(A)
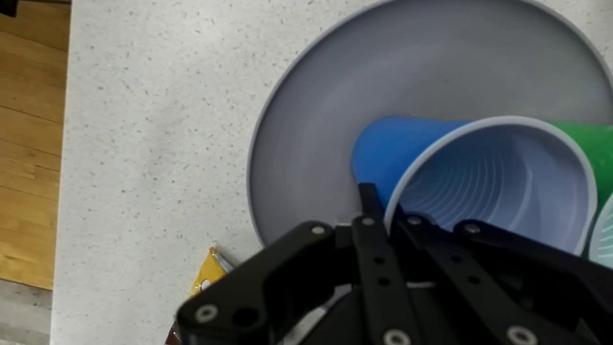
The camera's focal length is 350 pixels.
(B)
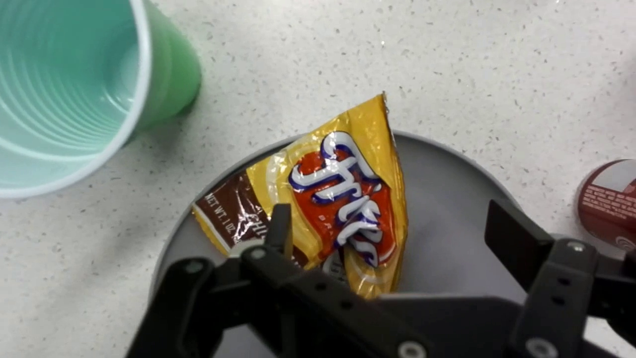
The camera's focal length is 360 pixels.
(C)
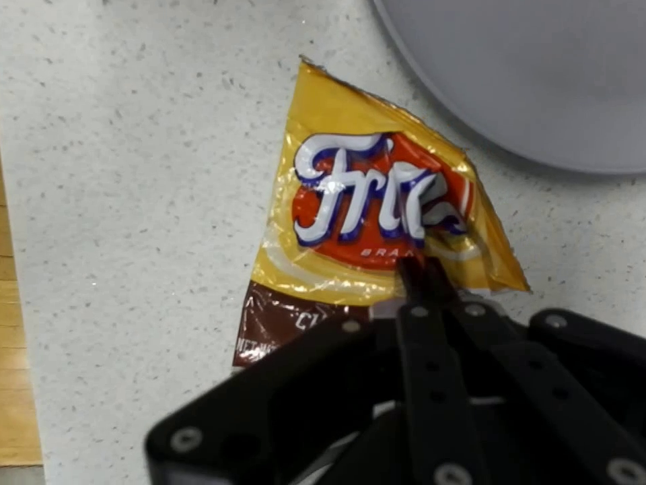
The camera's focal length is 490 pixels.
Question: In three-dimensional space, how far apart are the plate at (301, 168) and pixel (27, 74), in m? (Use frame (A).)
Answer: About 1.223m.

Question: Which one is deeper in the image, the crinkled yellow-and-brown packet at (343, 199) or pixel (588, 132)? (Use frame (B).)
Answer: Pixel (588, 132) lies farther out.

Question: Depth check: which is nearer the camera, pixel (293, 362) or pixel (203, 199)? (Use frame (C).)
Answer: pixel (293, 362)

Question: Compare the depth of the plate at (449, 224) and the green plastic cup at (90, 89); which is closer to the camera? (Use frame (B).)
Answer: The green plastic cup is nearer.

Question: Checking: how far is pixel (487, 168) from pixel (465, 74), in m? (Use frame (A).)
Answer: It comes to 0.077m.

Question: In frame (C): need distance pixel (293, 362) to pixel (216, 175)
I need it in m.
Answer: My estimate is 0.139m.

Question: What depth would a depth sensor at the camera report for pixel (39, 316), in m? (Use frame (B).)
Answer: That's 0.244m.

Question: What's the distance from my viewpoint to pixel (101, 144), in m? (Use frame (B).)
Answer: It's roughly 0.160m from the lens.

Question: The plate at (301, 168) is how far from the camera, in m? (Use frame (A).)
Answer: About 0.260m from the camera.

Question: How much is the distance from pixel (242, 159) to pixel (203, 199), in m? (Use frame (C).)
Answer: Roughly 0.026m.

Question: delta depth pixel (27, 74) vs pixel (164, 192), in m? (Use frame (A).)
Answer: 0.803m more distance.

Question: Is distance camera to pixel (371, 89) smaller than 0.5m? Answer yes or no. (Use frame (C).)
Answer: Yes

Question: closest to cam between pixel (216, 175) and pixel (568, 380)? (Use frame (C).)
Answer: Pretty sure it's pixel (568, 380).

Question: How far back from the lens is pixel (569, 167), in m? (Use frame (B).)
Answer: The depth is 0.243m.

